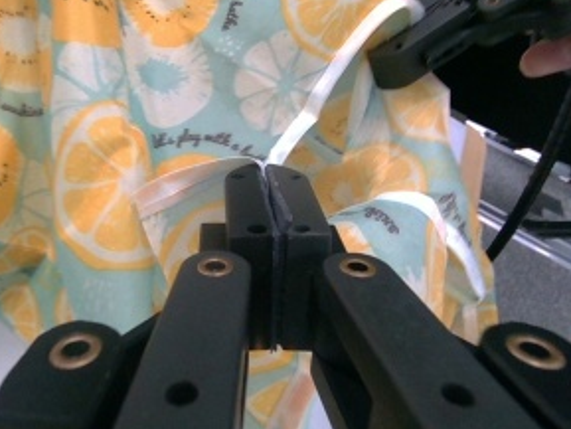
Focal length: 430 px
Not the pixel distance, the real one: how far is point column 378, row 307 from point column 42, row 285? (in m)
0.176m
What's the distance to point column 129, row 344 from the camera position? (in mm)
62mm
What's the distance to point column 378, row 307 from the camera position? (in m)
0.068m
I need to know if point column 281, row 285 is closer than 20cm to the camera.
yes
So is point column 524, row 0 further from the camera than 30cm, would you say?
no
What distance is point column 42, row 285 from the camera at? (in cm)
18.8cm
